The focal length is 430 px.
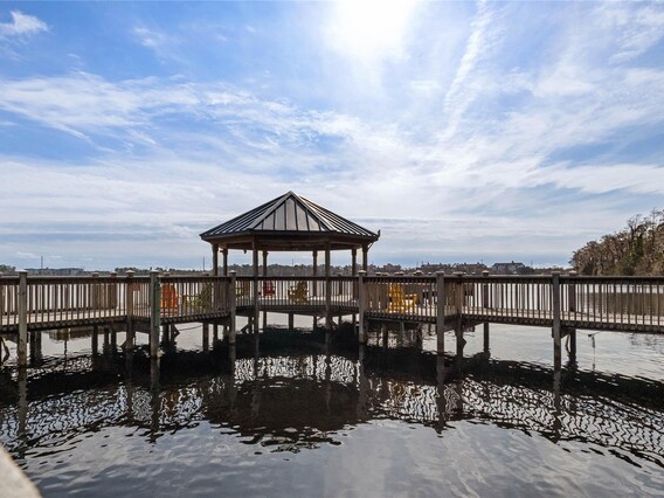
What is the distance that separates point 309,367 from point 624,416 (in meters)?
8.09

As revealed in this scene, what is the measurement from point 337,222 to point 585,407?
1326cm

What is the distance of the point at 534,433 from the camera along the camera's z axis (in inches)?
328

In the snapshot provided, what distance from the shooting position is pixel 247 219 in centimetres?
2028

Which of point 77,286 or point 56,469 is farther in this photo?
point 77,286

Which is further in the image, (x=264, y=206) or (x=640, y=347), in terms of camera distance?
(x=264, y=206)

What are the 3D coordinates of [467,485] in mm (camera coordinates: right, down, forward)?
(2007, 3529, 6420)

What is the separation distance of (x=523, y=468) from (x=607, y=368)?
27.3 feet

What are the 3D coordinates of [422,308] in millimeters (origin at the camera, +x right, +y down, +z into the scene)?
(3393, 2223, 16143)

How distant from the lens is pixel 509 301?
1442 centimetres

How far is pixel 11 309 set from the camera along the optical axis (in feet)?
40.0

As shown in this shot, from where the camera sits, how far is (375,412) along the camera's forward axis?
9.49 metres

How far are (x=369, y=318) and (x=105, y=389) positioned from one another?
9590mm

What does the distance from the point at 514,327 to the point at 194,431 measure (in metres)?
19.0

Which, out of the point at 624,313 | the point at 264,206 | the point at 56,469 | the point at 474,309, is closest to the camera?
the point at 56,469

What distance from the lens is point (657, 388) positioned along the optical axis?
11.1m

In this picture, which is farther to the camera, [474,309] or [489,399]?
[474,309]

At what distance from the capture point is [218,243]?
65.7 ft

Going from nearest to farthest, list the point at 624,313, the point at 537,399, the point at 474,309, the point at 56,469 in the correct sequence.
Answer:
the point at 56,469 < the point at 537,399 < the point at 624,313 < the point at 474,309

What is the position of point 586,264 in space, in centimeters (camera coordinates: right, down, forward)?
(3756, 235, 6428)

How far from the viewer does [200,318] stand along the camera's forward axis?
15421mm

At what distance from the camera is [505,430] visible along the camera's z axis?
8459mm

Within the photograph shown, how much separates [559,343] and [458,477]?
8.32 m
